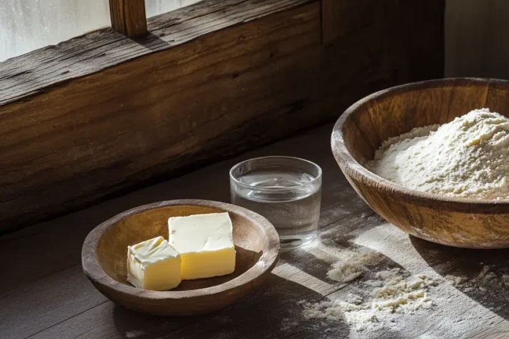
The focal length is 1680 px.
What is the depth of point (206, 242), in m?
1.515
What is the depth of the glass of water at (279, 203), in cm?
159.3
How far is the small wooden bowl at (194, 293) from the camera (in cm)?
151.2
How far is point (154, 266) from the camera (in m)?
1.487
